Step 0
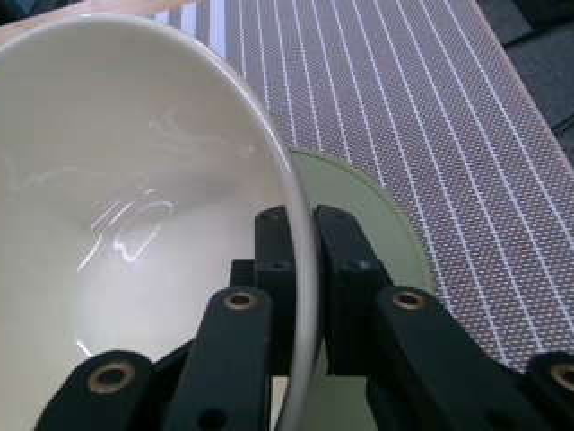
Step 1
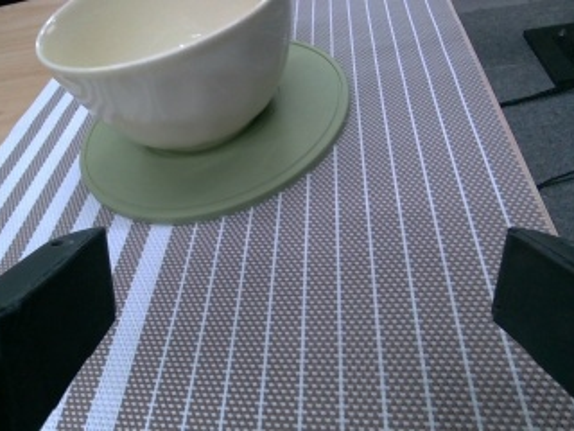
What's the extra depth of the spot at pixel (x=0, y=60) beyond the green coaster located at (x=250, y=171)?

approximately 17.0 cm

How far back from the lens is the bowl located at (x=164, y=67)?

approximately 14.0 cm

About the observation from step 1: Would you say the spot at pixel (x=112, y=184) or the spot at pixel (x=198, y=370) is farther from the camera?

the spot at pixel (x=112, y=184)

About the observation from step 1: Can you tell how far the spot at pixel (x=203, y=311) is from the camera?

approximately 15.1 cm

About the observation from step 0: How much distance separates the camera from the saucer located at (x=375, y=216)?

approximately 17.5 cm

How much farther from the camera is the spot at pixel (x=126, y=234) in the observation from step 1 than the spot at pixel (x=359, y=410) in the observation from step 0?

4.4 cm

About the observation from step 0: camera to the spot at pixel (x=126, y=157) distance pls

approximately 16.4 cm

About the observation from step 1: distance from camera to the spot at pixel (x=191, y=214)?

approximately 17.8 cm

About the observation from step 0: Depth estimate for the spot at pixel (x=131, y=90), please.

approximately 13.6 cm

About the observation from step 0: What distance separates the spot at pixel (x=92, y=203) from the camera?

approximately 17.0 cm

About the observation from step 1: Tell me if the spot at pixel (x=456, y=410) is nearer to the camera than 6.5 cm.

no

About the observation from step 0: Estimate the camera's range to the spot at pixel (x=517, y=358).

approximately 14.3 cm

